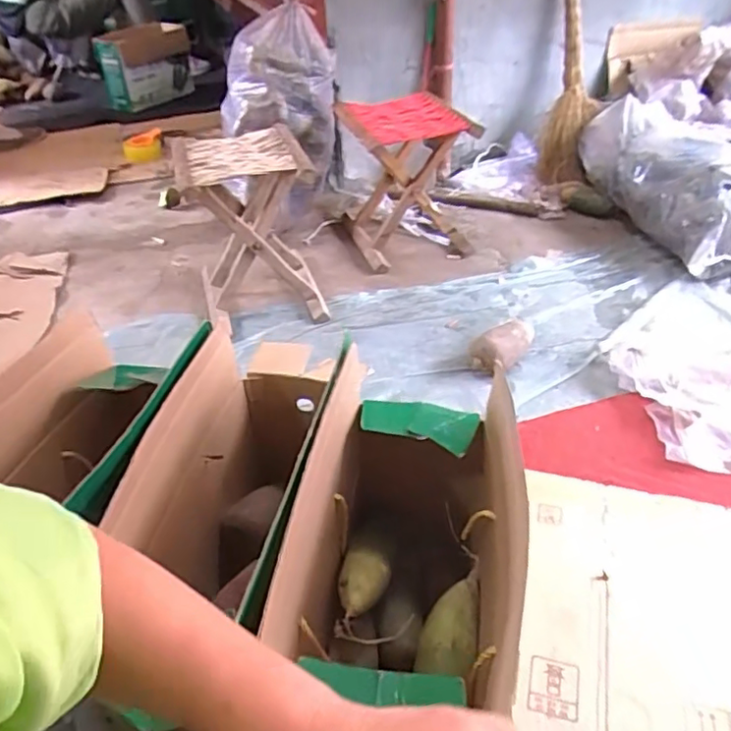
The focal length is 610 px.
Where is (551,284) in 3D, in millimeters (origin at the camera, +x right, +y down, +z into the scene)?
(427, -186, 1396)

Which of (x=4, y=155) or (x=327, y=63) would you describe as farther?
(x=4, y=155)

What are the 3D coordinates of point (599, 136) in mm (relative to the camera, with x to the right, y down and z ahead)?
(675, -661, 1754)

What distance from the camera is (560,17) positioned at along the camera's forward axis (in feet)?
5.77

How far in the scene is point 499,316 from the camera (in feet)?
4.29

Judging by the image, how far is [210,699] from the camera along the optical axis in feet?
0.96

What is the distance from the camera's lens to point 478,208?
1.74 metres

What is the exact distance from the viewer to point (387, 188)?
5.501 feet

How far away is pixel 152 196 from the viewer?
1.95m

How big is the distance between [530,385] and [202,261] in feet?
2.99

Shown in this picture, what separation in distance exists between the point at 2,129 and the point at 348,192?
1.57m

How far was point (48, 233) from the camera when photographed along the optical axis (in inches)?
72.07

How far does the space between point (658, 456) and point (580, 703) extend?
1.425 feet

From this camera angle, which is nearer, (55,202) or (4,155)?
(55,202)

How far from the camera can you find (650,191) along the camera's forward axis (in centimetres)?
148.5

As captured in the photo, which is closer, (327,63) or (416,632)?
(416,632)

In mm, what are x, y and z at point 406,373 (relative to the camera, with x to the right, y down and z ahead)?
(77, 16, 1146)

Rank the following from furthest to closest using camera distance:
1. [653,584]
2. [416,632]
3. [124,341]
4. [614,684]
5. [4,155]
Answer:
[4,155]
[124,341]
[653,584]
[614,684]
[416,632]

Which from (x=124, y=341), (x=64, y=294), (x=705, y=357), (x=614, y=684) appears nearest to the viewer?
(x=614, y=684)

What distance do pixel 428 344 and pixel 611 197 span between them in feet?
2.70

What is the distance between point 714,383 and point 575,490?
39.3cm

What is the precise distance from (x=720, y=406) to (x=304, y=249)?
101.8cm

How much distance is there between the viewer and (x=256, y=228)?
1250 mm
